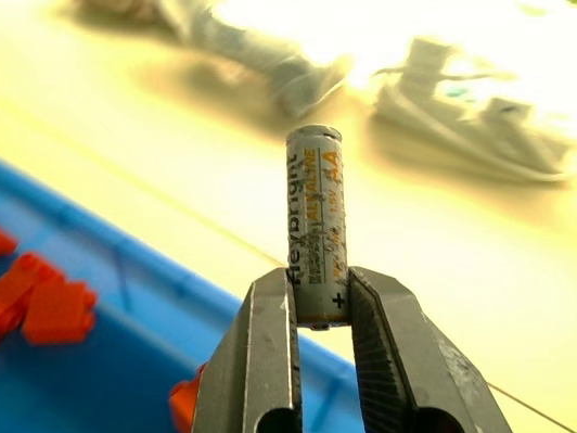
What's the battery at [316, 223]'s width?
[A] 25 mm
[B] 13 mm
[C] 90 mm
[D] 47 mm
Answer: [B] 13 mm
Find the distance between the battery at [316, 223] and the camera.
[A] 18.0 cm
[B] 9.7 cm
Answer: [B] 9.7 cm
